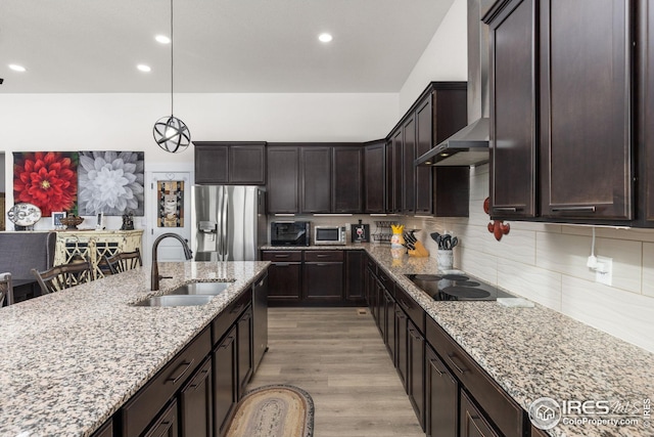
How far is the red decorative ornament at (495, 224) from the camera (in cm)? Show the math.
Opposite edges: (484, 200), (508, 234)
Actual span ≈ 26.9 cm
Apparent span = √((508 − 484)² + (234 − 200)²) = 42 px
Focal length ≈ 330 px
Depth = focal length × actual span / apparent span = 330 × 26.9 / 42 = 211.4 cm
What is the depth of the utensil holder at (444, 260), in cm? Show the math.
Opposite edges: (445, 249), (445, 269)
Actual span ≈ 16.8 cm
Apparent span = 269 − 249 = 20 px
Depth = focal length × actual span / apparent span = 330 × 16.8 / 20 = 277.2 cm
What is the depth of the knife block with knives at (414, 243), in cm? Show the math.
Opposite edges: (408, 230), (419, 257)
Actual span ≈ 33.1 cm
Apparent span = √((419 − 408)² + (257 − 230)²) = 29 px
Depth = focal length × actual span / apparent span = 330 × 33.1 / 29 = 376.7 cm
